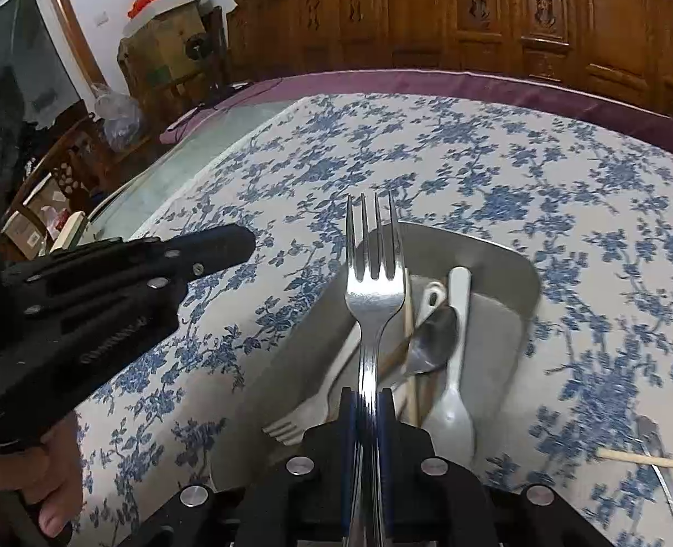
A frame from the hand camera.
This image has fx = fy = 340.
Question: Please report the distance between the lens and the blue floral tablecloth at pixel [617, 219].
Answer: Maybe 10 inches.

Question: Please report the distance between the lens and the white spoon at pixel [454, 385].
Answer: Maybe 7 inches.

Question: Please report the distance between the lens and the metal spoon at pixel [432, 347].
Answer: Maybe 8 inches.

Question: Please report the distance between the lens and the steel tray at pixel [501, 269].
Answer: Maybe 8 inches.

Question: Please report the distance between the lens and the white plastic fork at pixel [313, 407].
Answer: Maybe 8 inches.

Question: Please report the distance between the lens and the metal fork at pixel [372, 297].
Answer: Maybe 6 inches.

